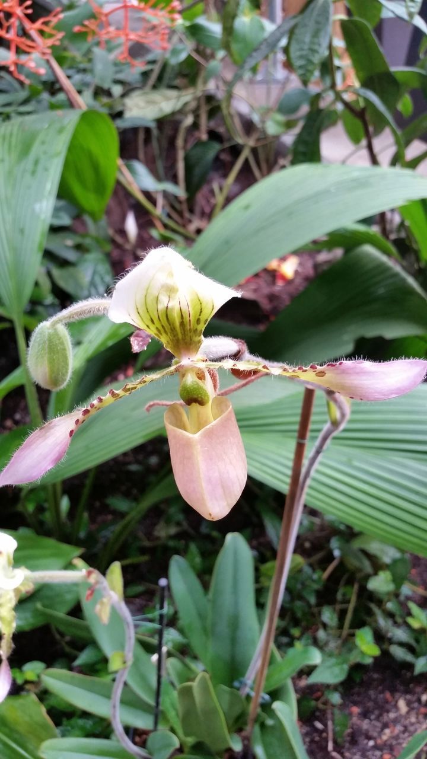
<question>At what distance from the camera does the black plant stake appear (millimetres)?</question>
<answer>558</answer>
<question>For my lab report, what is the width of the broad green leaf at (232, 612) (millimetres)?</question>
<answer>44</answer>
